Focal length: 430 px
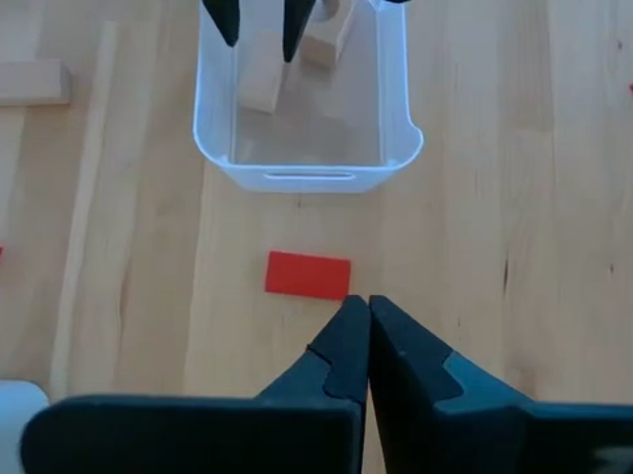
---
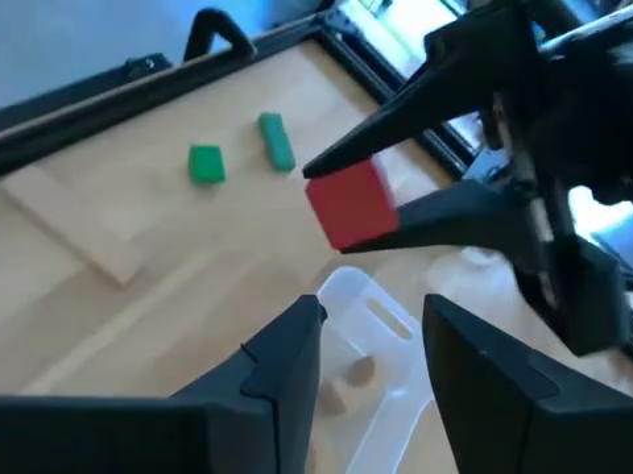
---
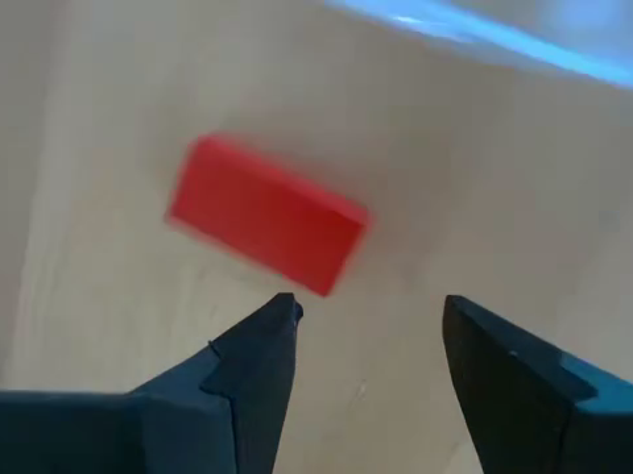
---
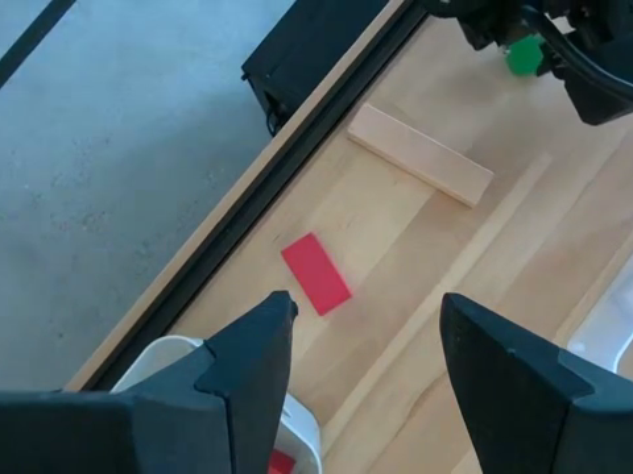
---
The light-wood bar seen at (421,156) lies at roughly 13.7 in from the camera.
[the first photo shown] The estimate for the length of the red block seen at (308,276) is 2.4 in.
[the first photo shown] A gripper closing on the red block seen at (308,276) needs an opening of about 1.2 in.
